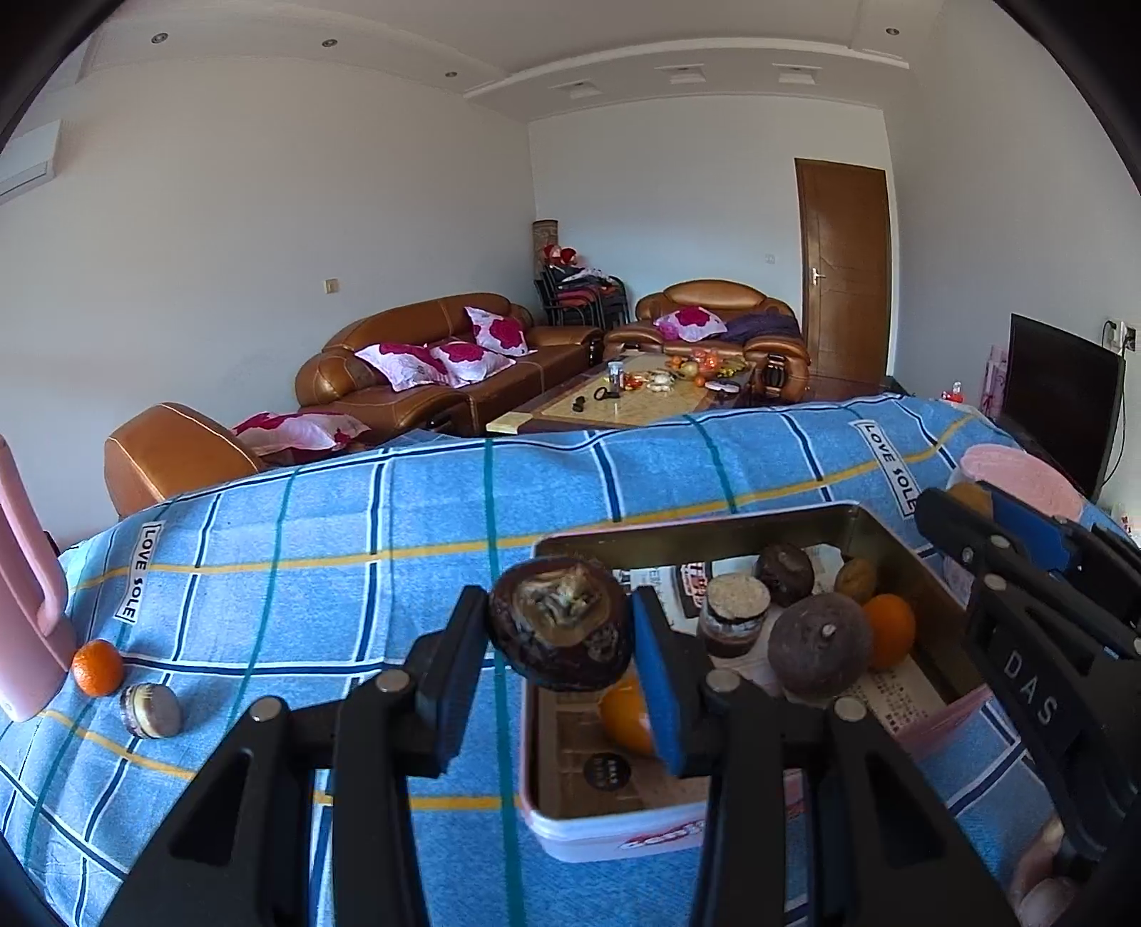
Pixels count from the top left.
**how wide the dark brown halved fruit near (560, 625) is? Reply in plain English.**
Around 37 mm, I'd say.

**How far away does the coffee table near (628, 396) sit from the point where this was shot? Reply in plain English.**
I'd say 1659 mm.

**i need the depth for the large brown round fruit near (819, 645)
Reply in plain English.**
Around 142 mm.

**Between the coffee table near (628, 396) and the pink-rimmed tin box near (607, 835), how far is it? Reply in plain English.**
I get 1648 mm.

